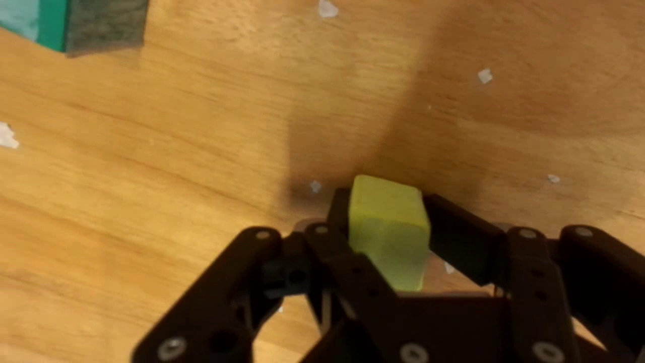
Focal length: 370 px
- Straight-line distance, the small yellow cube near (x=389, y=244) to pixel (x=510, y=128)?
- 69 millimeters
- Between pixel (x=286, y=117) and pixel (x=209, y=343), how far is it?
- 103 millimeters
